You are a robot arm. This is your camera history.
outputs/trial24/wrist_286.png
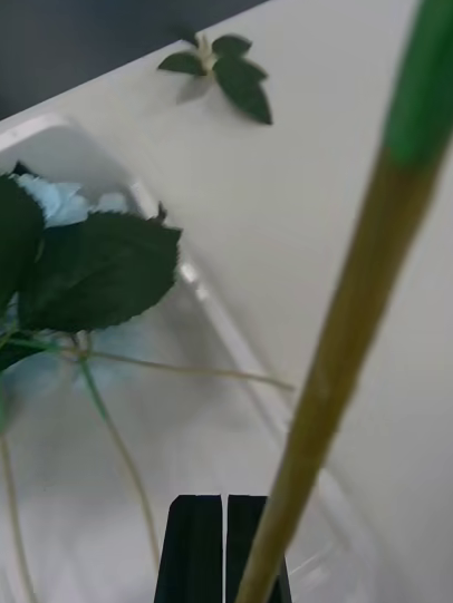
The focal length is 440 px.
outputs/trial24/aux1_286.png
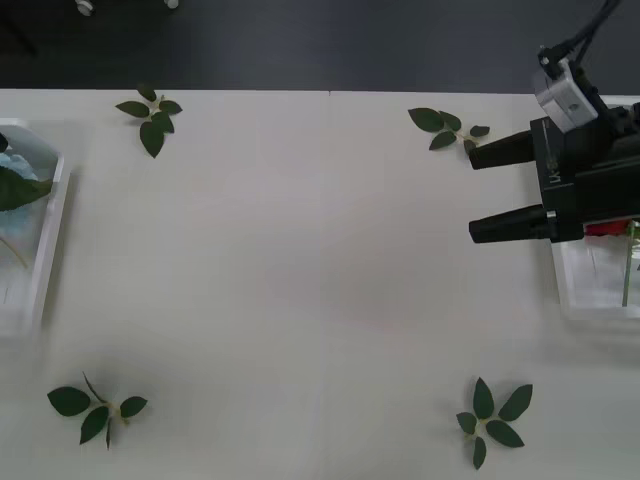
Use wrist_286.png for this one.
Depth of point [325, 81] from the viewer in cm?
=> 44.7
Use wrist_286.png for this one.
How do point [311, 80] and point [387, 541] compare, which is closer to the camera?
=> point [387, 541]
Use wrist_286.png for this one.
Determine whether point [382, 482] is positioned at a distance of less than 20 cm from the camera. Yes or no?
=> No
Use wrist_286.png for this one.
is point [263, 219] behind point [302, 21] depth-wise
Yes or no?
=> No
